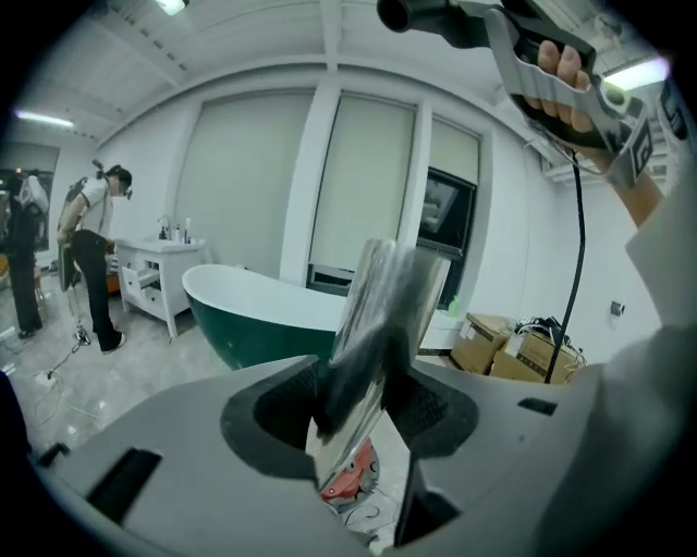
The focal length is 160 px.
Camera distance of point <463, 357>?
1.29 m or so.

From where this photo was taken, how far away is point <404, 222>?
1.38 m from the camera.

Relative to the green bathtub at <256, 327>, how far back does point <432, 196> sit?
I'd say 0.79 m.

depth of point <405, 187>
I'd say 1.40 m.

